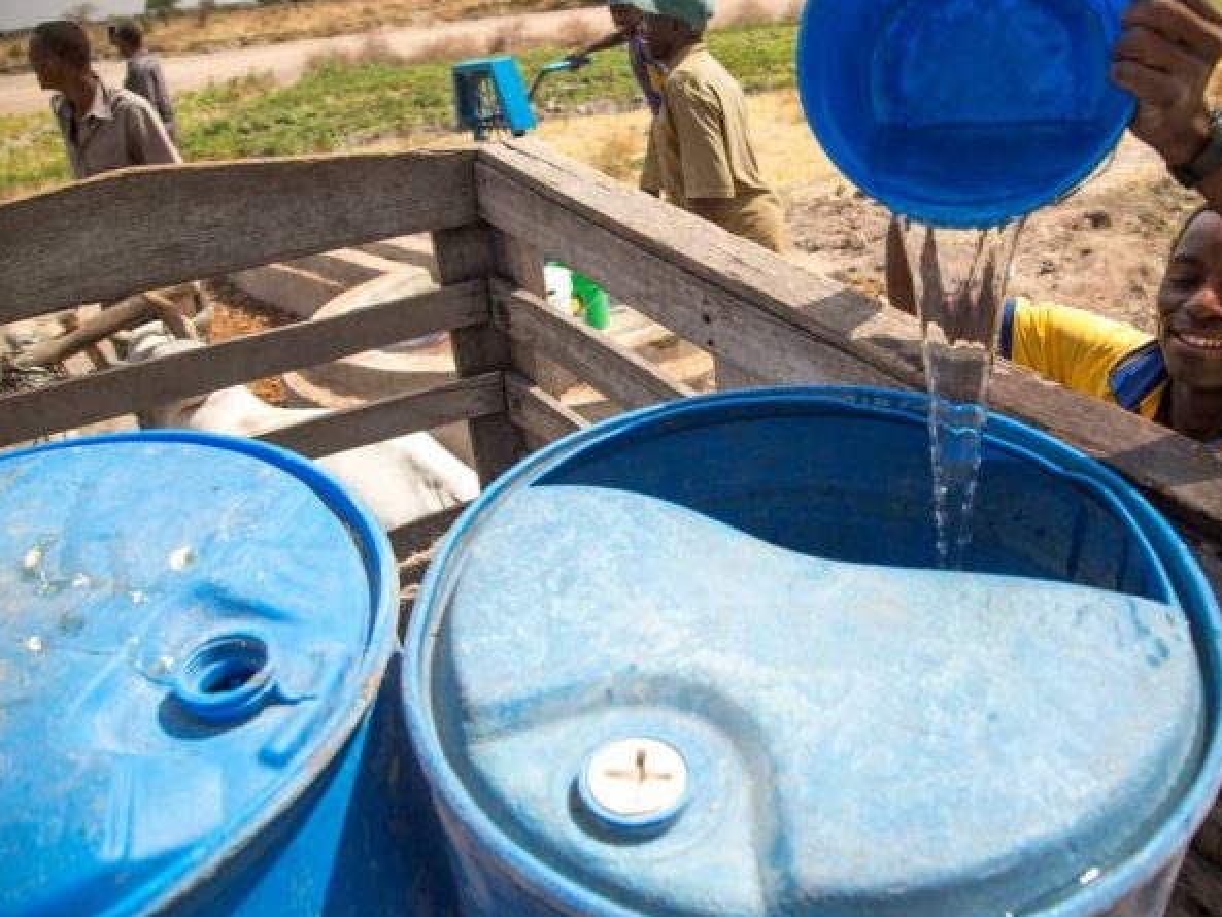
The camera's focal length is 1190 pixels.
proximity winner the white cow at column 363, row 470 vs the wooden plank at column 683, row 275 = wooden plank
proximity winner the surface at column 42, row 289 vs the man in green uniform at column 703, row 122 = surface at column 42, row 289
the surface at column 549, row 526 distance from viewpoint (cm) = 124.6
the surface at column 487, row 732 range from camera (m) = 1.107
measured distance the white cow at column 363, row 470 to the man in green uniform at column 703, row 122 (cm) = 144.0
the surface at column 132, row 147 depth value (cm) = 384.9
